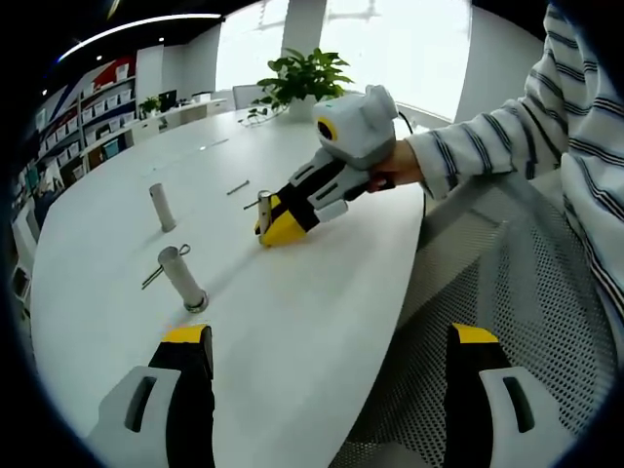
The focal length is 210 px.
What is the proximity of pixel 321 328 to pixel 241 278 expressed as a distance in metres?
0.09

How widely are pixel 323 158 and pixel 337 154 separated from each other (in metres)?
0.03

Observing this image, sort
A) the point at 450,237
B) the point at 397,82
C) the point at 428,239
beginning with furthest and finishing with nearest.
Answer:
the point at 397,82 → the point at 428,239 → the point at 450,237

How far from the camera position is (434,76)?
1487 mm

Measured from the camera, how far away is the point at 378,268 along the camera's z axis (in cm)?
22.2

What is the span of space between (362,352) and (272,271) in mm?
117

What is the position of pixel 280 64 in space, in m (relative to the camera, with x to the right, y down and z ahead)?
(-0.192, -0.736, 0.628)

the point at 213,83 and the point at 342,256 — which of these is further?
the point at 213,83

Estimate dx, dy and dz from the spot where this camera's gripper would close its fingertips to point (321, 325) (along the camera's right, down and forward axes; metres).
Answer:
(-0.007, 0.017, 0.051)

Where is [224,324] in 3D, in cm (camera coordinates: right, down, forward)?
(-8.7, 7.5, 15.1)

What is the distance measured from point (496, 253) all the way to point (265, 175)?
381mm

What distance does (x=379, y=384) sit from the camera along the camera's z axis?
0.490 ft

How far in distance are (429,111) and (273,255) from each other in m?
2.43

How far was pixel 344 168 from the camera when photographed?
0.21 metres

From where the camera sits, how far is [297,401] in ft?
0.38

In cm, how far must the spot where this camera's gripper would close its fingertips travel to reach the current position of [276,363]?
6.0

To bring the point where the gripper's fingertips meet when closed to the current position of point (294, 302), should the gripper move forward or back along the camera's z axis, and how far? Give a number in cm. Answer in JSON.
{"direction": "forward", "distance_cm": 6.4}

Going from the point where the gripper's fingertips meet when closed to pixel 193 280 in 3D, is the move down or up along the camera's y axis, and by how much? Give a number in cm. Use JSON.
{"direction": "up", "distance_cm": 2.3}

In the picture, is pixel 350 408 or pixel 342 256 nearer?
pixel 350 408

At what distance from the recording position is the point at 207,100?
2.65m

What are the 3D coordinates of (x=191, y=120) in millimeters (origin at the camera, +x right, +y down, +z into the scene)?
(-2302, -2018, 2547)

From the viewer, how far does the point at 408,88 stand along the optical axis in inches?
68.00

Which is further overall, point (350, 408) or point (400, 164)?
point (400, 164)

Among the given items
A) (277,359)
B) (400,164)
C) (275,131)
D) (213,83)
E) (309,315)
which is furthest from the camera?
(213,83)

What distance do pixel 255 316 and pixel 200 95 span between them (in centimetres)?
414.2

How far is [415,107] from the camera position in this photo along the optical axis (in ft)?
5.88

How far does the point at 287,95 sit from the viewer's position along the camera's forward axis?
68.9cm
